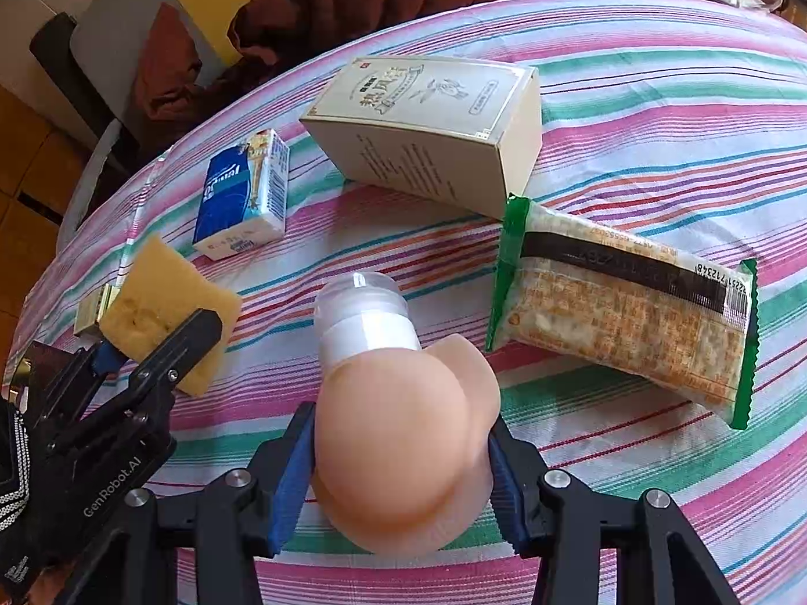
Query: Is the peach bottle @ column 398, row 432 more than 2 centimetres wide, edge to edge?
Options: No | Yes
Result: Yes
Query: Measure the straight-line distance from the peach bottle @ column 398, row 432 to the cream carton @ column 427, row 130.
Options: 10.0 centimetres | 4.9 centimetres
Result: 10.0 centimetres
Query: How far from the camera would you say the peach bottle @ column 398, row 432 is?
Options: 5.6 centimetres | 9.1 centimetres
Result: 9.1 centimetres
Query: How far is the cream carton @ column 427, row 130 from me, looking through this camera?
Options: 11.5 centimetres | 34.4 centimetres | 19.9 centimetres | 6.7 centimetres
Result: 11.5 centimetres
